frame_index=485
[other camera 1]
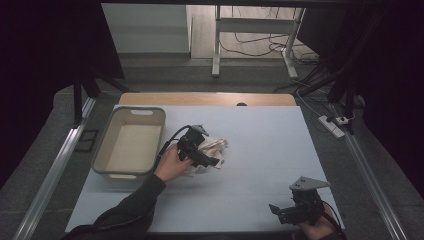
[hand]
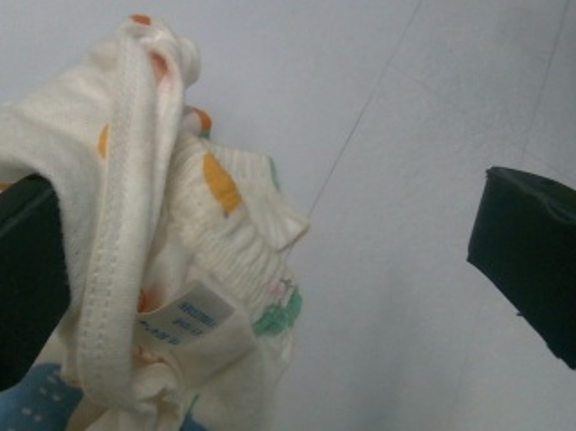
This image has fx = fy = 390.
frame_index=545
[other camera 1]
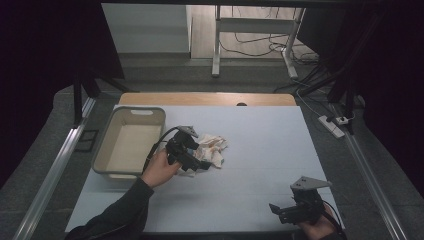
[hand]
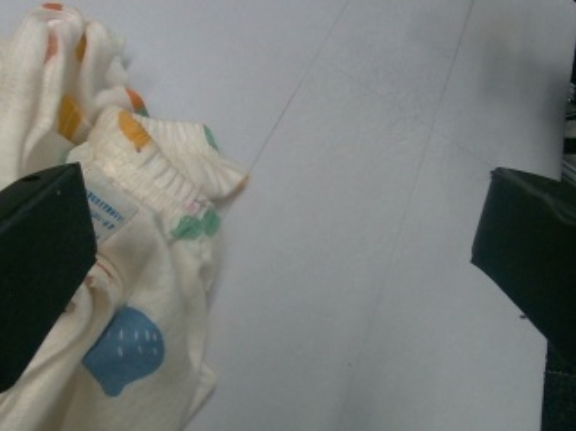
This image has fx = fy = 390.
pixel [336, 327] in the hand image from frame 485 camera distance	16 centimeters.
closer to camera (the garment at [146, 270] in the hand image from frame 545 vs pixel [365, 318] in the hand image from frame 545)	The garment at [146, 270] in the hand image from frame 545.
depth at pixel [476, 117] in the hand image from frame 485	23 centimeters.
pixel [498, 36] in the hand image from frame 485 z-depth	26 centimeters.
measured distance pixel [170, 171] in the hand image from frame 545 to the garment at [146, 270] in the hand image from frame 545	4 centimeters.
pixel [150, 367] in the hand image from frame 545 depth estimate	12 centimeters.
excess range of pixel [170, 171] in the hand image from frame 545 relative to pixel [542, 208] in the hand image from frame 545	7 centimeters.
